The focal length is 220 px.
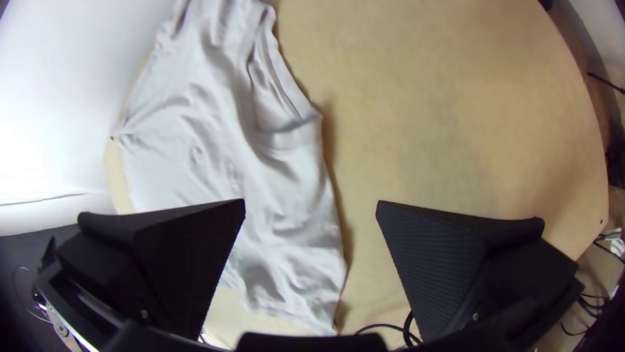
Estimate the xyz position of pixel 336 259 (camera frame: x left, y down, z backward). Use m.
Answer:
(-0.031, 0.133, -0.244)

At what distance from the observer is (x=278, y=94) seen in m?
0.261

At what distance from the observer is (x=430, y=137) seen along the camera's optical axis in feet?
0.650

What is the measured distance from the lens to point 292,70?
0.832ft

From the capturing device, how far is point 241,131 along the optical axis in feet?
0.892

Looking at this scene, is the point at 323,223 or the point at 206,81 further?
the point at 206,81

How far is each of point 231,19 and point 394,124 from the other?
0.923 feet

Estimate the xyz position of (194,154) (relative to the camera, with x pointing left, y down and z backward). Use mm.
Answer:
(189, 10, -327)

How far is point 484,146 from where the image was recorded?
0.572 ft

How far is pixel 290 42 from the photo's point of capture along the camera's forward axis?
0.252 m

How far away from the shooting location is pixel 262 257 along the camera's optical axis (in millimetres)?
290

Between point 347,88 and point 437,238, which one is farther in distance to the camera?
point 347,88

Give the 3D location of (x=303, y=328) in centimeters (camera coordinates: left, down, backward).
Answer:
(1.3, 28.6, -27.0)

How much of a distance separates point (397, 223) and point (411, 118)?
0.475 feet

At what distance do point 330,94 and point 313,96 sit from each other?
0.020 metres

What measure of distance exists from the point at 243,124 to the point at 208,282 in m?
0.219

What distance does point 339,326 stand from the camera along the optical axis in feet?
0.806

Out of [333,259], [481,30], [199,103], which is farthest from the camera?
[199,103]

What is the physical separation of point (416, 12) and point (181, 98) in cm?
36.5

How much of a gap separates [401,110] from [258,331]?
0.446 metres

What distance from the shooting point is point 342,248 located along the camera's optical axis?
0.241 meters

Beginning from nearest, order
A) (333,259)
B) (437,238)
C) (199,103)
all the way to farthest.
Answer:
(437,238)
(333,259)
(199,103)
